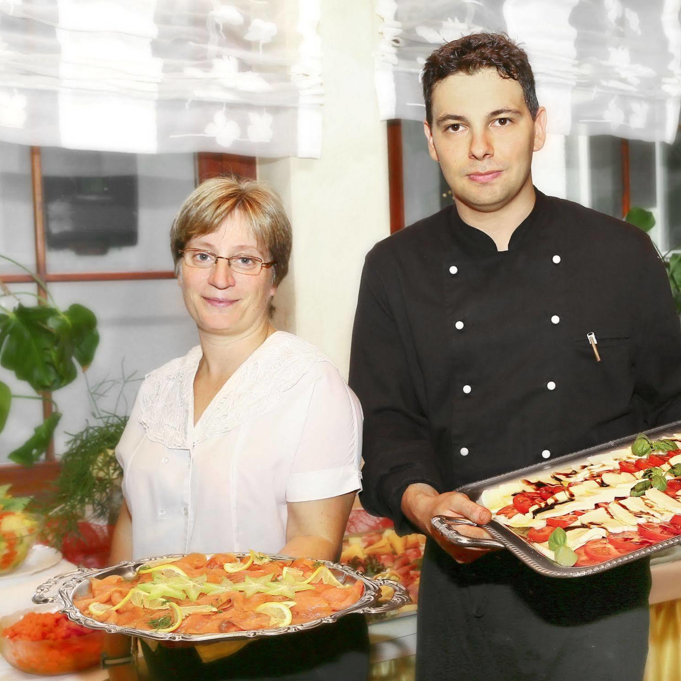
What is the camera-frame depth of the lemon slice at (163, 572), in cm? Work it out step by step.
Opposite edges: (137, 573), (186, 573)
Physical size across the line of sight ≈ 7.2 cm
Apparent size = 186 − 137 = 49 px
Focal length ≈ 890 px
Distance = focal length × physical size ÷ apparent size = 890 × 7.2 ÷ 49 = 130.8 cm
